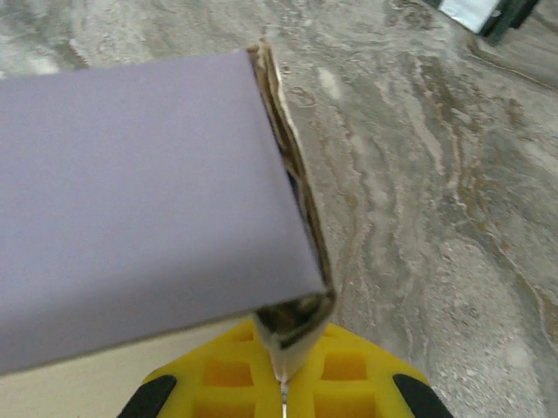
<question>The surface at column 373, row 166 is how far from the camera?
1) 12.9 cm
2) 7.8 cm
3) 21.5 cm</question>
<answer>3)</answer>
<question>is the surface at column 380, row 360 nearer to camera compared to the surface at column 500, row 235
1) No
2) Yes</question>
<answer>2)</answer>
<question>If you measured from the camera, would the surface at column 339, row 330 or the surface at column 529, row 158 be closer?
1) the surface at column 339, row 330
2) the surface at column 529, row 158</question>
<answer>1)</answer>
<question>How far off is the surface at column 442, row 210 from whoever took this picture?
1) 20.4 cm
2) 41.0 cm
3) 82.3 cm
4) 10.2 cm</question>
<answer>1)</answer>
